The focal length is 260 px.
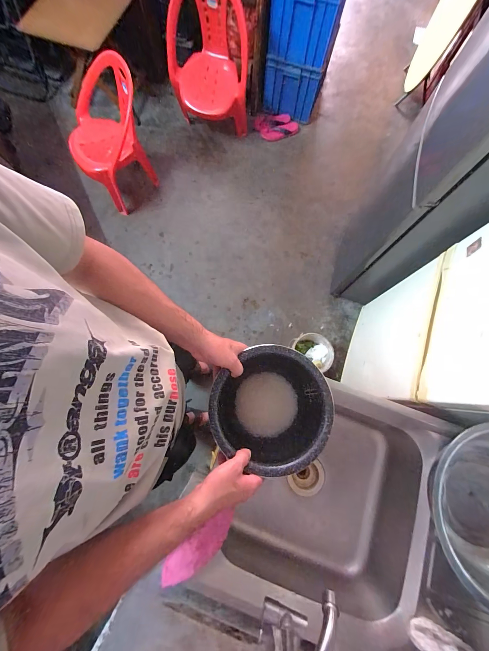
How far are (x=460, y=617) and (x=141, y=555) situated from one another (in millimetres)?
695

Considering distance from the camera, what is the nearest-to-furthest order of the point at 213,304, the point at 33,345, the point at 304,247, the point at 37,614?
the point at 33,345, the point at 37,614, the point at 213,304, the point at 304,247

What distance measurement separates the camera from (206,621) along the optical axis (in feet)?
1.689

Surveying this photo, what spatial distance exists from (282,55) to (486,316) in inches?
76.08

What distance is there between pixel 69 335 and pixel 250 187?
5.955 feet

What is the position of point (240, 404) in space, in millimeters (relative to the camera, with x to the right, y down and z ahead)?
(-10, 183, 603)

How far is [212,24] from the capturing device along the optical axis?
137.3cm

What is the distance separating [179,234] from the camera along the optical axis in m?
1.623

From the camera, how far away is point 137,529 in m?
0.351

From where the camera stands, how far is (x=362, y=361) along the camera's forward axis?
3.968 feet

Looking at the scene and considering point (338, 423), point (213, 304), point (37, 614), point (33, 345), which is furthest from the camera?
point (213, 304)

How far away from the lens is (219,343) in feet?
1.550

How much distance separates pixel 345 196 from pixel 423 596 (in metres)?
1.933

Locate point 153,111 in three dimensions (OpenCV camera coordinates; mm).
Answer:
(-661, -1564, 1891)

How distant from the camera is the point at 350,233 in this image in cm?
165.4

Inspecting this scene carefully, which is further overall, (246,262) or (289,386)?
(246,262)

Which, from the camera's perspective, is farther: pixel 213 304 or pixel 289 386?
pixel 213 304

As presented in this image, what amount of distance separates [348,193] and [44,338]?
2032 mm

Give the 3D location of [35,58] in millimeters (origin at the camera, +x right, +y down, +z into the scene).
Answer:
(-1455, -1861, 1806)

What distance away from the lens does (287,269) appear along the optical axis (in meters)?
1.628

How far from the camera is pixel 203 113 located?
1.630 metres

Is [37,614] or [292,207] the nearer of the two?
[37,614]

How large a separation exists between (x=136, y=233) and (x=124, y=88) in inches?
27.88
